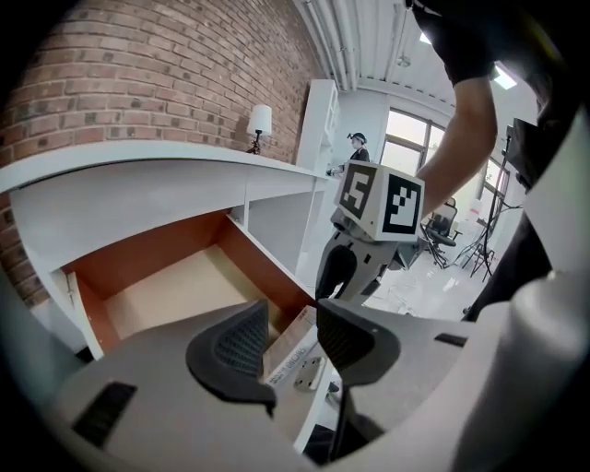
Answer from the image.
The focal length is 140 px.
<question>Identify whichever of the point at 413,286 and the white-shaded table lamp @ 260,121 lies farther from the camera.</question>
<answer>the point at 413,286</answer>
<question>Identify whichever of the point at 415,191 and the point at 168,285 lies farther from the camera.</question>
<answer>the point at 168,285</answer>
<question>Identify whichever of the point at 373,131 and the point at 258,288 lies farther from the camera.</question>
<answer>the point at 373,131</answer>
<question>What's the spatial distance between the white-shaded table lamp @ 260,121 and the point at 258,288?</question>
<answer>91 centimetres</answer>
